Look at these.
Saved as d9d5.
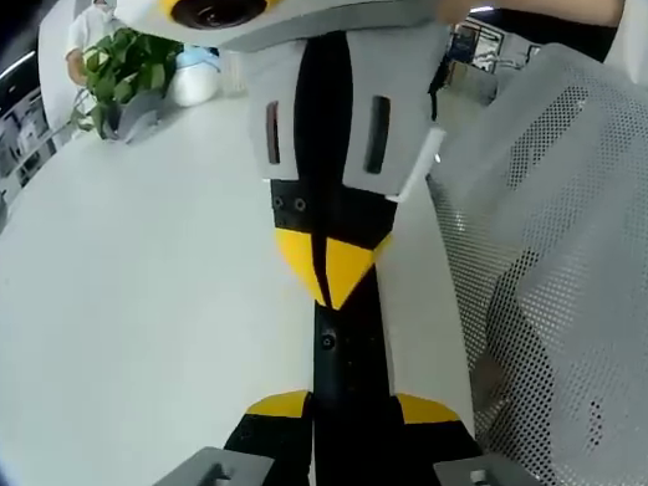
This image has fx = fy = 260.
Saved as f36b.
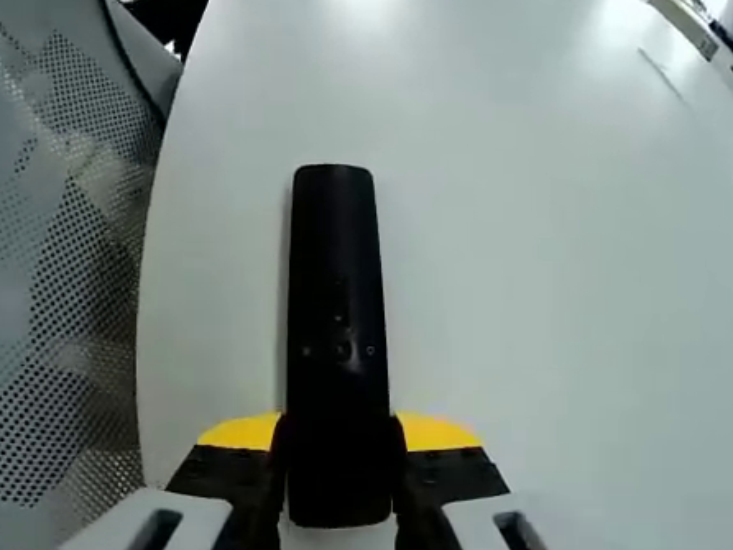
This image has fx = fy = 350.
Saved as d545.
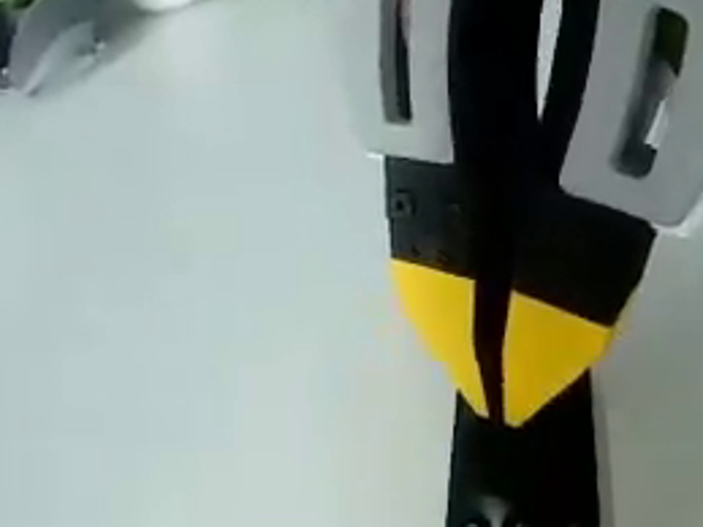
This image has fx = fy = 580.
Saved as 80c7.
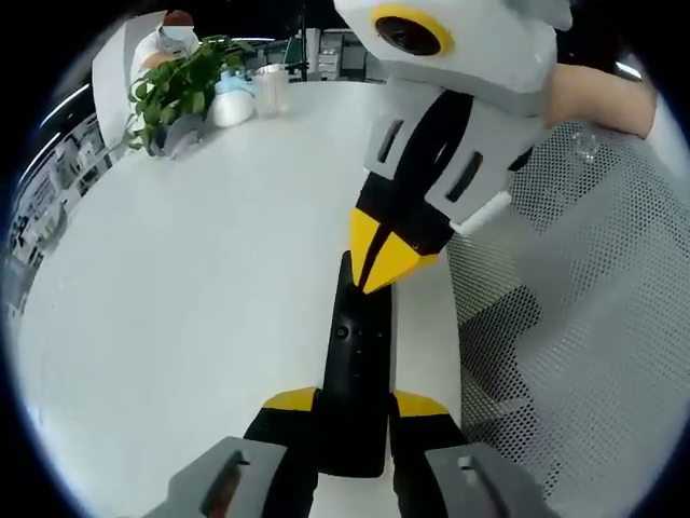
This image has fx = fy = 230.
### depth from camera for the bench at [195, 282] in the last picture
From the lens, the bench at [195, 282] in the last picture is about 16.2 cm away.

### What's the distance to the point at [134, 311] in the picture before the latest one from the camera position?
Along the camera's viewing axis, the point at [134, 311] in the picture before the latest one is 22.0 cm out.

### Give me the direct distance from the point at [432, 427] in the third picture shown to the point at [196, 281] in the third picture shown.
The distance separating the point at [432, 427] in the third picture shown and the point at [196, 281] in the third picture shown is roughly 11.5 cm.

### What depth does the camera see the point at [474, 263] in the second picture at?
The image puts the point at [474, 263] in the second picture at a depth of 15.7 cm.

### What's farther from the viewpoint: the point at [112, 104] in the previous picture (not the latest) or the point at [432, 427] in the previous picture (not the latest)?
When the point at [112, 104] in the previous picture (not the latest) and the point at [432, 427] in the previous picture (not the latest) are compared by camera distance, the farther is the point at [112, 104] in the previous picture (not the latest).

